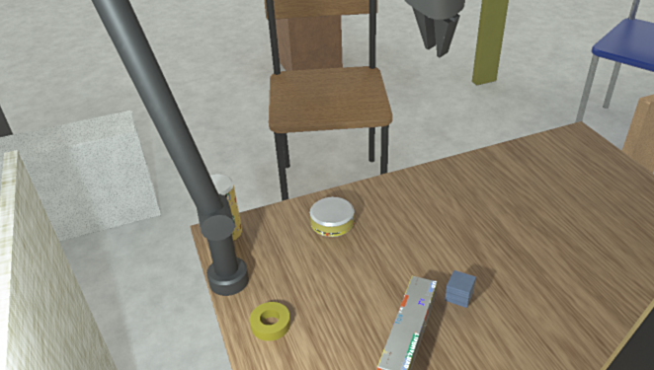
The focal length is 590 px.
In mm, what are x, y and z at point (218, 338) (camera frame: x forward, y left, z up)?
(1911, 350, -500)

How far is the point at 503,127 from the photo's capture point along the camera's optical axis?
9.234ft

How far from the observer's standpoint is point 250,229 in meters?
1.15

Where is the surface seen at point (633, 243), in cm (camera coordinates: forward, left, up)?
(107.0, -56.6, -10.8)

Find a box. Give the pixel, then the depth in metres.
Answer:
(406,333), 0.888 metres

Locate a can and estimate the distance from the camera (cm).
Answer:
(332,216), 111.3 cm

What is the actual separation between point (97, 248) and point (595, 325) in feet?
6.16

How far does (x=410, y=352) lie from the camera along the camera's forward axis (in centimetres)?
86.1

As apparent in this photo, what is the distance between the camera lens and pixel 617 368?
0.77m

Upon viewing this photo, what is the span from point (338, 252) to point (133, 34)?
1.771 ft

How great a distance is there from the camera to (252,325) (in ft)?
3.08

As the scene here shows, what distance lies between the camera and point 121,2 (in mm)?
699

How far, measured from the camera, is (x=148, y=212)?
2380 millimetres

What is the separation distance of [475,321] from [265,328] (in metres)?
0.34

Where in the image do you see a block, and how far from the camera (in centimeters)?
(459, 288), 95.4 centimeters

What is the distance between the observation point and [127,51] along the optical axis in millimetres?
732
